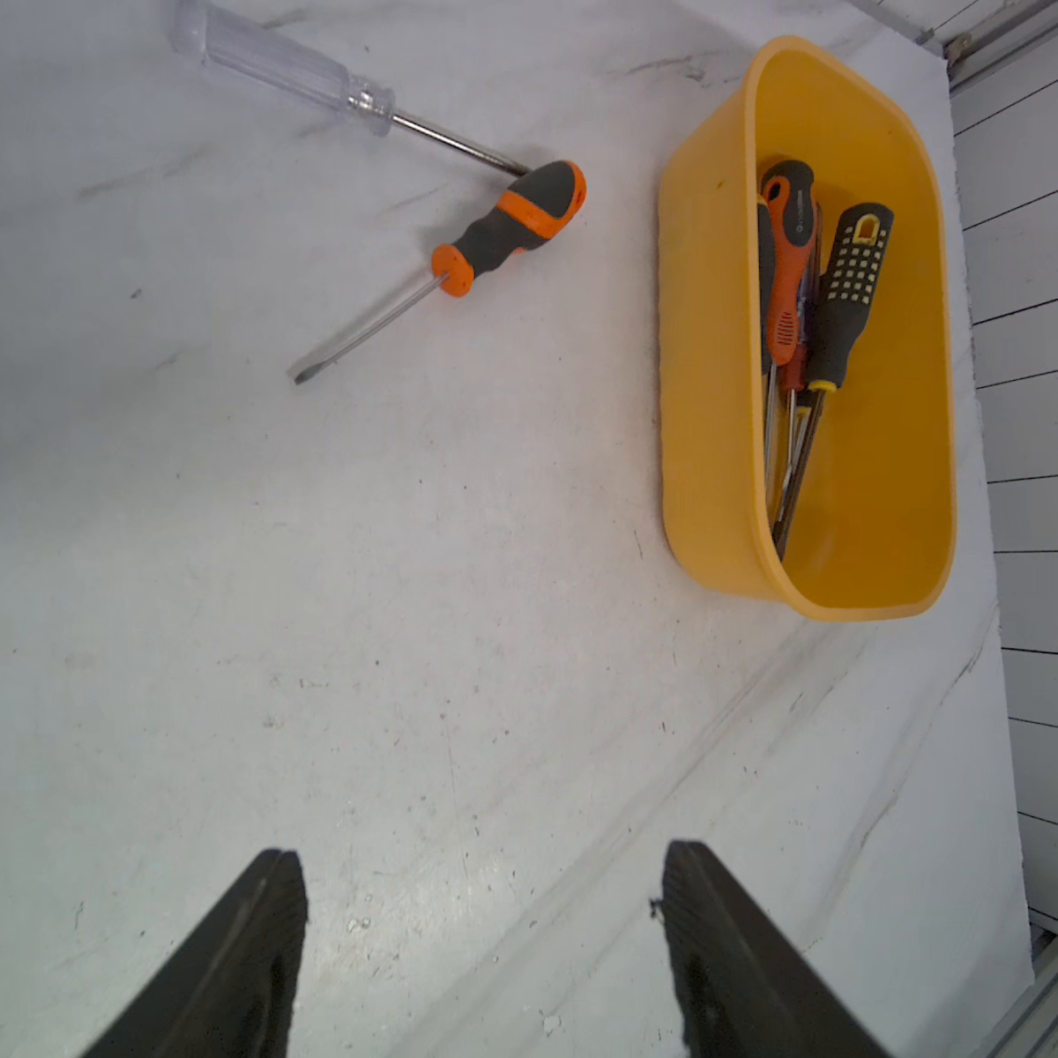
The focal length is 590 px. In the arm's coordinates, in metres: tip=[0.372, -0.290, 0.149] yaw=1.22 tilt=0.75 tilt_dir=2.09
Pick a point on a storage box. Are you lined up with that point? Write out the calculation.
Storage box: pixel (710, 457)
Where the gripper would land if lowered straight down: (273, 714)
Gap right in the picture ≈ 0.171 m
Gap up in the picture ≈ 0.091 m
Picture right, in the arm's axes = (cos(yaw), sin(yaw)) = (cos(1.22), sin(1.22)) = (0.344, 0.939)
Picture up, in the arm's axes = (-sin(yaw), cos(yaw)) = (-0.939, 0.344)
Move = gap right × picture right + gap up × picture up = 0.171 × (0.344, 0.939) + 0.091 × (-0.939, 0.344) = (-0.027, 0.192) m
Goal = tip + move = (0.372, -0.290) + (-0.027, 0.192) = (0.345, -0.098) m
Distance to move = √((-0.027)² + 0.192²) = 0.194 m
Lined up (within 0.02 m)? 0.194 ≥ 0.02, so no
